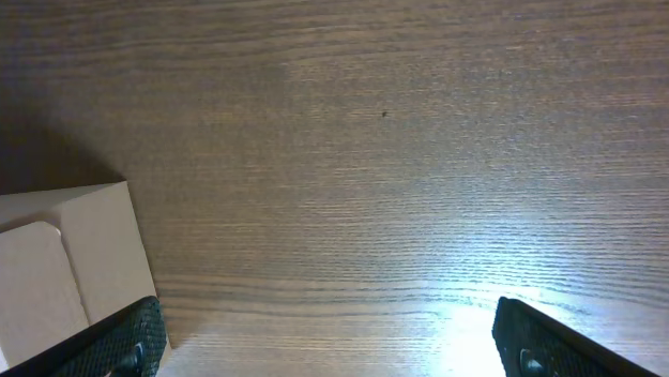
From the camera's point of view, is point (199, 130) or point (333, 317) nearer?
point (199, 130)

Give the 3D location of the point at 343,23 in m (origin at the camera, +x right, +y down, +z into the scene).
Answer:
(0.005, -0.094, 0.196)

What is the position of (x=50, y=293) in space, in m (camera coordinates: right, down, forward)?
(-0.133, 0.050, 0.161)

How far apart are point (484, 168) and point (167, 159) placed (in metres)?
0.198

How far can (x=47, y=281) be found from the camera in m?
0.159

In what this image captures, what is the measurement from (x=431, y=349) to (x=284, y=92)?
7.85 inches

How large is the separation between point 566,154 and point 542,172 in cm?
1.7

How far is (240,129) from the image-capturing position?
0.214m

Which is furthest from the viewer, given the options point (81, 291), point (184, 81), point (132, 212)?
point (132, 212)

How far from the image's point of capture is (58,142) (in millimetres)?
224

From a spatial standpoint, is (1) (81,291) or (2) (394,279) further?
(2) (394,279)

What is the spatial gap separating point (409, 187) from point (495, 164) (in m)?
0.053

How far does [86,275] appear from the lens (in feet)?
0.598

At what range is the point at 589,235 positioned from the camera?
0.707 feet

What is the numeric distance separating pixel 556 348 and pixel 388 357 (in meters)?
0.196

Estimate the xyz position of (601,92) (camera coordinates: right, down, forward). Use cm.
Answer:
(15.1, -5.4, 19.5)

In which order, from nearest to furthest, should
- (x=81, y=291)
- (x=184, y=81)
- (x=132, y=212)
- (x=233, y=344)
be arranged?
(x=81, y=291), (x=184, y=81), (x=132, y=212), (x=233, y=344)

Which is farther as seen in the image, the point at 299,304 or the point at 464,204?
the point at 299,304

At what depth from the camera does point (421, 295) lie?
9.17 inches

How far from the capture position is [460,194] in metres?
0.215

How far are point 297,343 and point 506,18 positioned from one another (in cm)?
24.5

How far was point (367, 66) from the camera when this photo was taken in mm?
201

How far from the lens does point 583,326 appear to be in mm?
231
